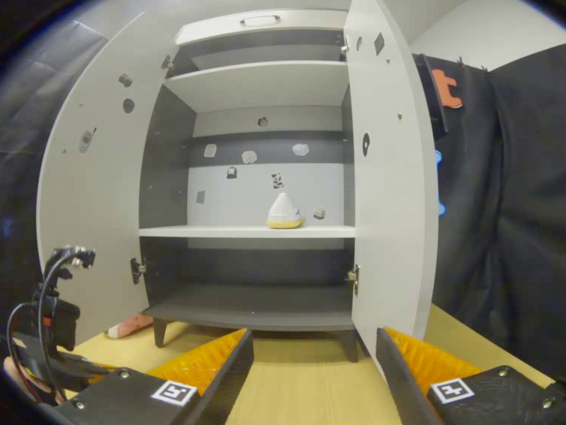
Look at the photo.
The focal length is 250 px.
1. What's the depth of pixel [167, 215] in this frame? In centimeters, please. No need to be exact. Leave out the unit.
61
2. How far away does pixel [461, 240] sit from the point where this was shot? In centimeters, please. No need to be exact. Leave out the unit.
76
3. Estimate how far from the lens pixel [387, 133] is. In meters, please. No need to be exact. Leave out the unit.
0.25
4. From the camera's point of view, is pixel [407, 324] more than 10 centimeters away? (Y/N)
Y
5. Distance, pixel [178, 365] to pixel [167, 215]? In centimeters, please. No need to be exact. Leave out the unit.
59
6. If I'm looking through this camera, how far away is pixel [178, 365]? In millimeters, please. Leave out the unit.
89
